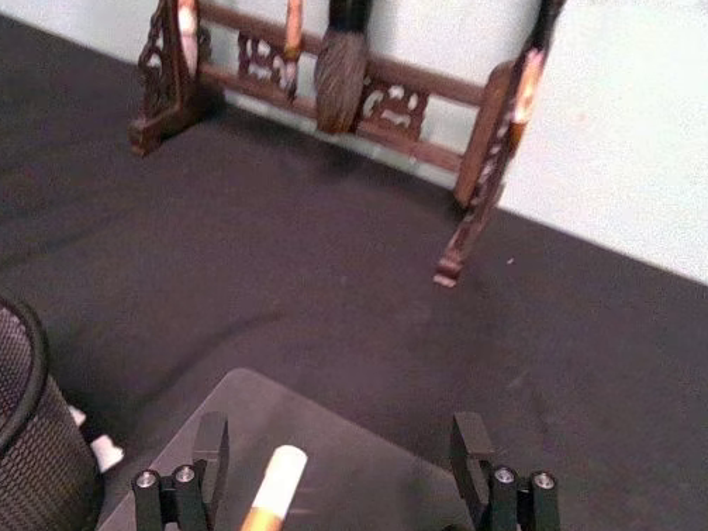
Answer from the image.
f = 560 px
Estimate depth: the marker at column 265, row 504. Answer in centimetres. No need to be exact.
23 cm
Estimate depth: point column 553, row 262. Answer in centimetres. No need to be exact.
37 cm
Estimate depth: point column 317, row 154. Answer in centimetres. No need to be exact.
44 cm
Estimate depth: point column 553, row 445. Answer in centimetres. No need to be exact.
28 cm
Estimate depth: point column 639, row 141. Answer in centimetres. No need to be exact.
34 cm
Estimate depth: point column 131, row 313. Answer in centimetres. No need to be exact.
31 cm
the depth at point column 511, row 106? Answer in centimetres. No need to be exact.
30 cm
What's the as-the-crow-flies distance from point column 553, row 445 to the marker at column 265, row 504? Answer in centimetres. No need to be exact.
14 cm
